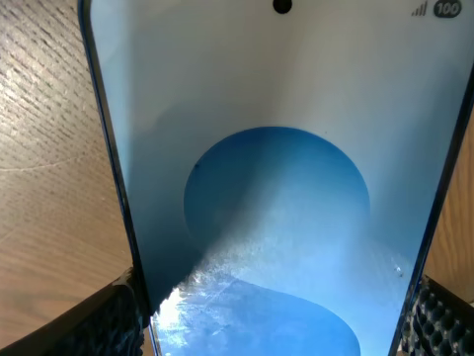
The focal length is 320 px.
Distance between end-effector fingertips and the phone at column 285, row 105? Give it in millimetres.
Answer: 56 mm
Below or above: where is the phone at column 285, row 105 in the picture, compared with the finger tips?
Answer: above
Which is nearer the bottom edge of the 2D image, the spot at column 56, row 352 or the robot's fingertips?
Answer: the spot at column 56, row 352
